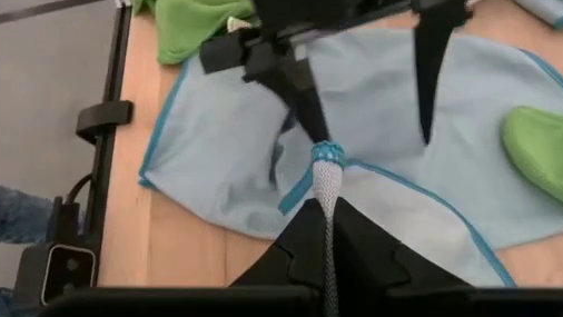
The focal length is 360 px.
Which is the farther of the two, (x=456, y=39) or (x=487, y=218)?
(x=456, y=39)

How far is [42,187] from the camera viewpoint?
4.545 ft

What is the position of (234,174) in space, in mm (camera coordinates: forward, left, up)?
(293, 38, -13)

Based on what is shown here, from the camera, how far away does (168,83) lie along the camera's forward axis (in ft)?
1.202

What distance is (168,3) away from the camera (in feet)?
1.139

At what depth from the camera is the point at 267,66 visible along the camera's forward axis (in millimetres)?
212

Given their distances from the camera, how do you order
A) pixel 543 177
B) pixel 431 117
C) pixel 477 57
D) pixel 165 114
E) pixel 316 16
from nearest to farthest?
pixel 316 16 → pixel 431 117 → pixel 543 177 → pixel 477 57 → pixel 165 114

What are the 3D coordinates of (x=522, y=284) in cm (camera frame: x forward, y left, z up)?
(23.4, -15.9, -8.3)

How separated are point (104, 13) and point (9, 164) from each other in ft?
2.651

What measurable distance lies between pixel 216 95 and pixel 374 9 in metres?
0.181

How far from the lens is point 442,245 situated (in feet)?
0.800

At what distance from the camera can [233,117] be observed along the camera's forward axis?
0.320 metres

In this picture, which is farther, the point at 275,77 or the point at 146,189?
the point at 146,189

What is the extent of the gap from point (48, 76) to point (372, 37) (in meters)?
1.759

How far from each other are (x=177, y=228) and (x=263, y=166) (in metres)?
0.091

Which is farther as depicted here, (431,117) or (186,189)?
(186,189)

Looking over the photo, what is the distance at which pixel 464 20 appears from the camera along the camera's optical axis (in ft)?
0.577

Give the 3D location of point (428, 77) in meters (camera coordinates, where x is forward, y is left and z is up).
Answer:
(0.198, -0.082, 0.045)

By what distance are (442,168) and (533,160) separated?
0.060m

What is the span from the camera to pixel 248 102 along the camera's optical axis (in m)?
0.321

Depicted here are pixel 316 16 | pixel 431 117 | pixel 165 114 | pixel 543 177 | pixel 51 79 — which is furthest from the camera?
pixel 51 79

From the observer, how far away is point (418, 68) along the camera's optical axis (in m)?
0.197

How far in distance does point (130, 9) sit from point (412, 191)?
0.378m
